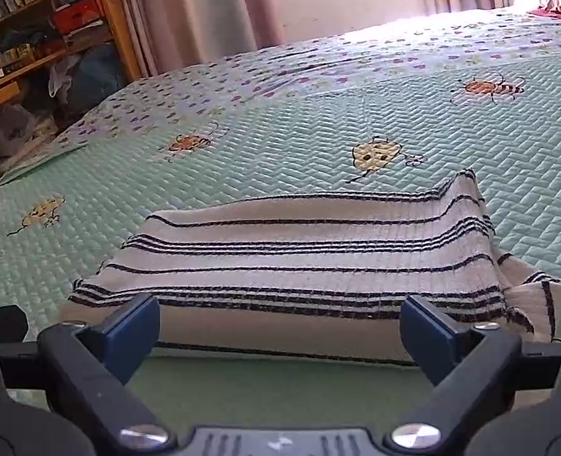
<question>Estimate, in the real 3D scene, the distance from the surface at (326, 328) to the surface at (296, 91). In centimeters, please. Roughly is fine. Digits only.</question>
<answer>84</answer>
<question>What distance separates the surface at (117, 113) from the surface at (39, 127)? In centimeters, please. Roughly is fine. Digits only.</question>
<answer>113</answer>
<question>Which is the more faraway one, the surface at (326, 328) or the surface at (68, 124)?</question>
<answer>surface at (68, 124)</answer>
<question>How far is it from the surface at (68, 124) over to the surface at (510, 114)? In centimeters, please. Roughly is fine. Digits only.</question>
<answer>226</answer>
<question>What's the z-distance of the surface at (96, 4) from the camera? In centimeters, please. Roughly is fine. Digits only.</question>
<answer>203</answer>
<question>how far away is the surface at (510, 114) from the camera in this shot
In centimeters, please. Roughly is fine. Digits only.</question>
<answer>66</answer>
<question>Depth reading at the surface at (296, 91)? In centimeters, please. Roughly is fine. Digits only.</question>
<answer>107</answer>
